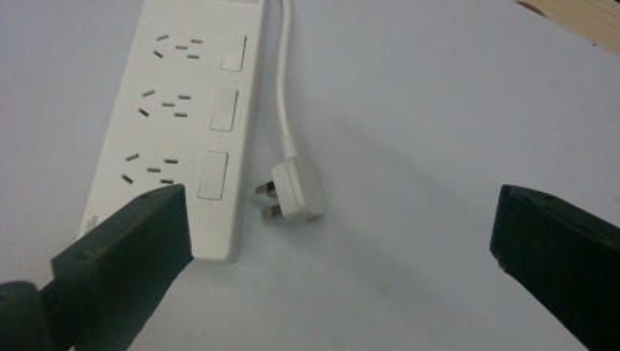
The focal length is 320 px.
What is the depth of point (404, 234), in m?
0.210
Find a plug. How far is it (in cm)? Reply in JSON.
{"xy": [293, 186], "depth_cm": 18.1}
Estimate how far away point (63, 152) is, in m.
0.214
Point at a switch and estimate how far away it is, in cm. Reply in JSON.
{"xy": [224, 98], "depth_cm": 20.4}
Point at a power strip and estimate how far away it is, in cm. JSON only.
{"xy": [182, 126], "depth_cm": 19.7}
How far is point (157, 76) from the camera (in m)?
0.207
